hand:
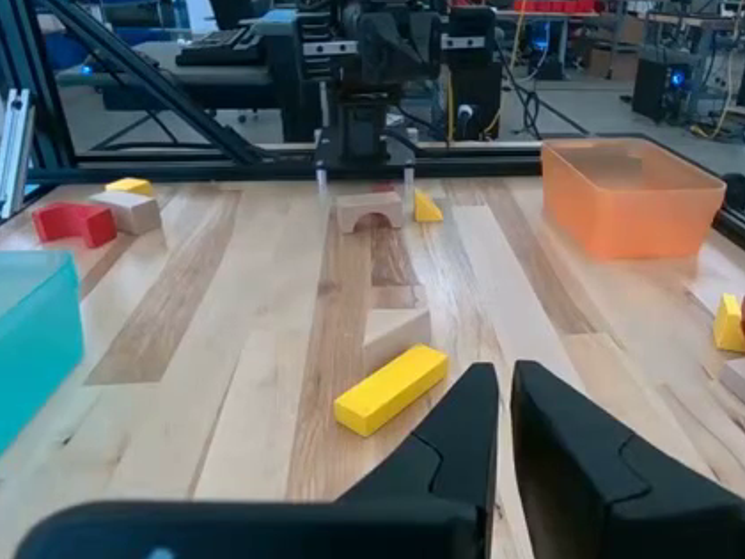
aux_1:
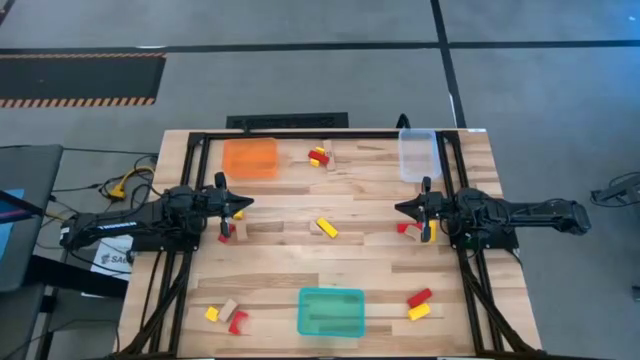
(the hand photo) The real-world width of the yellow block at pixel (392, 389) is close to 1.1 in.
